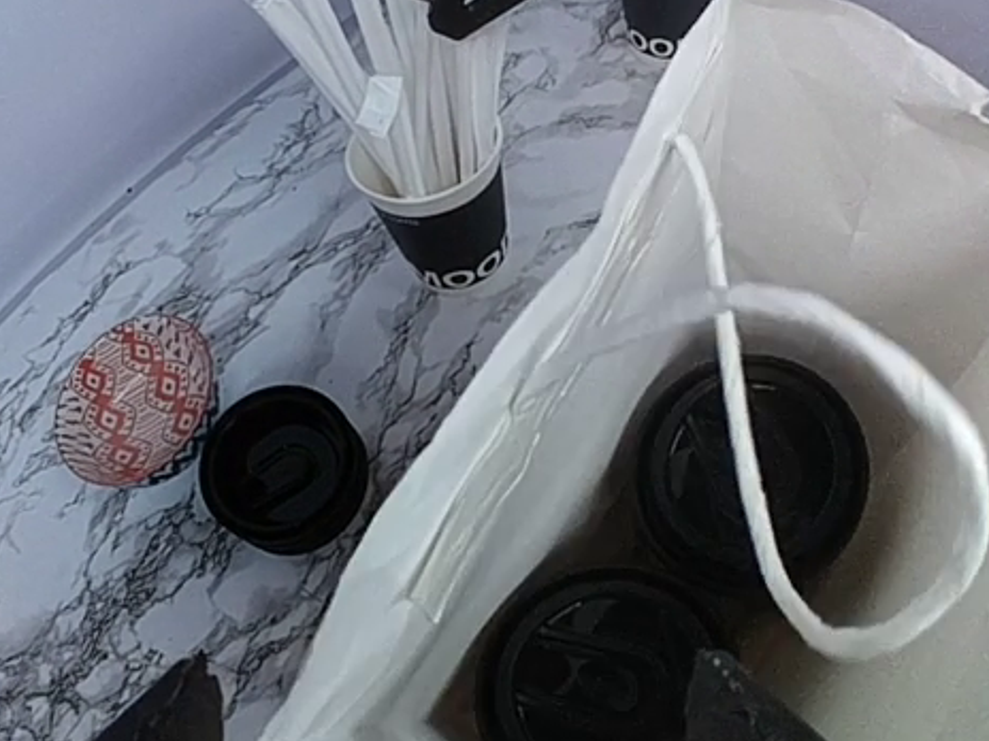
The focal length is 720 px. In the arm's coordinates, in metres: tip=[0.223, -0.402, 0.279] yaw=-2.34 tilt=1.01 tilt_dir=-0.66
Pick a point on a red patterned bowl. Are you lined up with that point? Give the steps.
Red patterned bowl: at (137, 401)
Spot straight below the gripper: (530, 717)
Offset right in the picture ≈ -0.262 m
Offset up in the picture ≈ 0.199 m
Picture right, in the arm's axes = (cos(yaw), sin(yaw)) = (cos(-2.34), sin(-2.34)) = (-0.696, -0.718)
Picture up, in the arm's axes = (-sin(yaw), cos(yaw)) = (0.718, -0.696)
Move = offset right * picture right + offset up * picture up = -0.262 * (-0.696, -0.718) + 0.199 * (0.718, -0.696) = (0.325, 0.050) m
Target = tip + move = (0.223, -0.402) + (0.325, 0.050) = (0.548, -0.352) m
Distance to move = sqrt(0.325^2 + 0.050^2) = 0.329 m
Lined up (within 0.02 m)? 0.329 >= 0.02, so no
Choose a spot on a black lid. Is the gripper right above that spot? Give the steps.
Black lid: at (284, 458)
Spot straight below the gripper: (530, 717)
Offset right in the picture ≈ -0.139 m
Offset up in the picture ≈ 0.144 m
Picture right, in the arm's axes = (cos(yaw), sin(yaw)) = (cos(-2.34), sin(-2.34)) = (-0.696, -0.718)
Picture up, in the arm's axes = (-sin(yaw), cos(yaw)) = (0.718, -0.696)
Move = offset right * picture right + offset up * picture up = -0.139 * (-0.696, -0.718) + 0.144 * (0.718, -0.696) = (0.200, 0.000) m
Target = tip + move = (0.223, -0.402) + (0.200, 0.000) = (0.423, -0.402) m
Distance to move = sqrt(0.200^2 + 0.000^2) = 0.200 m
Lined up (within 0.02 m)? 0.200 >= 0.02, so no
